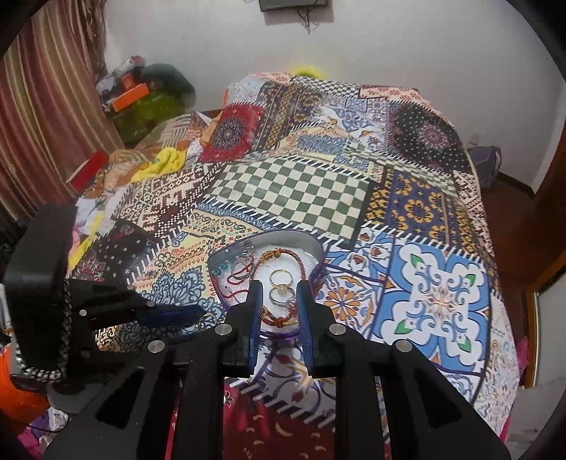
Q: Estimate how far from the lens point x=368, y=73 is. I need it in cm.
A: I'd estimate 96.1 centimetres.
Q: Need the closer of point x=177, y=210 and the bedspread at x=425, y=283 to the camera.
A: That would be the bedspread at x=425, y=283.
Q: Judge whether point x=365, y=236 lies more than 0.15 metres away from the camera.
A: Yes
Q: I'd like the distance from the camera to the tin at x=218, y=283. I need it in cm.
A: 16.8 centimetres from the camera.
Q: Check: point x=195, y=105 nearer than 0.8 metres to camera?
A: No
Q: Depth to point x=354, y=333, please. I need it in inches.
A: Around 2.9 inches.
